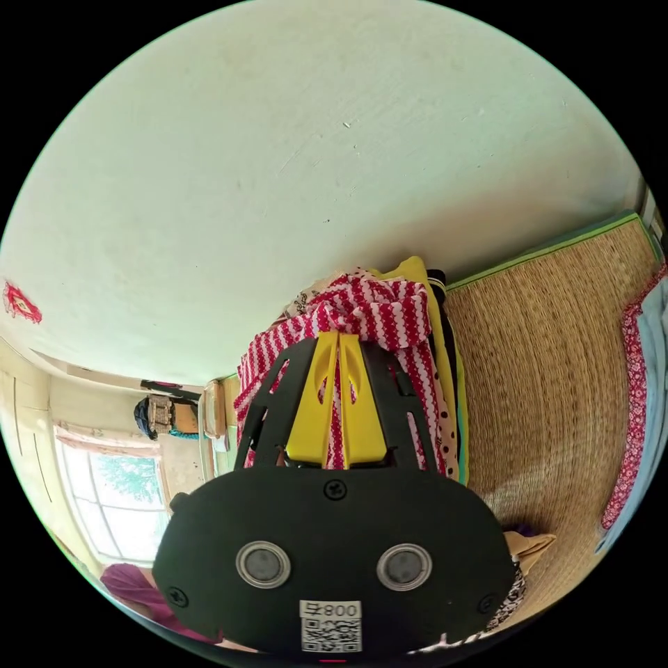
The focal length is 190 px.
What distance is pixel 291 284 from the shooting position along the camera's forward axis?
0.29m

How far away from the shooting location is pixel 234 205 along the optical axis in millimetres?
146

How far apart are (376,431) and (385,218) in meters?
0.21

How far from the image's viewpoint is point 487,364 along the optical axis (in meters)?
0.22

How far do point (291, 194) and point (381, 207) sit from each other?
3.58 inches

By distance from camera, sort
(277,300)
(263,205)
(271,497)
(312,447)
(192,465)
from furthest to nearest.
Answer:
(192,465) → (277,300) → (263,205) → (312,447) → (271,497)

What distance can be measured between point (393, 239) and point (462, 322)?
0.15 metres

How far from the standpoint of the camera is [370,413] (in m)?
0.07

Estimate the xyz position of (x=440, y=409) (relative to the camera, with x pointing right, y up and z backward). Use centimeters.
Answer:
(8.4, -5.6, -14.0)

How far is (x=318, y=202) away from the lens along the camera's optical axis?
161 millimetres

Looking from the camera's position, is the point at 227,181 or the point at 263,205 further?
the point at 263,205

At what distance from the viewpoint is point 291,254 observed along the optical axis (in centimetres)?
22.9

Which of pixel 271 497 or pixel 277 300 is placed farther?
pixel 277 300

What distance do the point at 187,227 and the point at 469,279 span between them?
1.226 feet

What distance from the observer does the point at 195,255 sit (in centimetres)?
19.3

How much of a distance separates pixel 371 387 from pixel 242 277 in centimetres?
25.6

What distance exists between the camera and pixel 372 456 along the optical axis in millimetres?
60

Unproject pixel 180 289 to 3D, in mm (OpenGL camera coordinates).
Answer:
(-252, 81, -249)

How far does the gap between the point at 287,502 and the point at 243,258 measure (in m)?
0.26

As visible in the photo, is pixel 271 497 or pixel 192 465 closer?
pixel 271 497

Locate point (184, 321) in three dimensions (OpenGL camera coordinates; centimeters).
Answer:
(-33.4, 4.0, -34.8)

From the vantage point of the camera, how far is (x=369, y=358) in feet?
0.33

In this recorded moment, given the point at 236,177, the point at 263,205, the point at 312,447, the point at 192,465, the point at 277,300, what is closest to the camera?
the point at 312,447
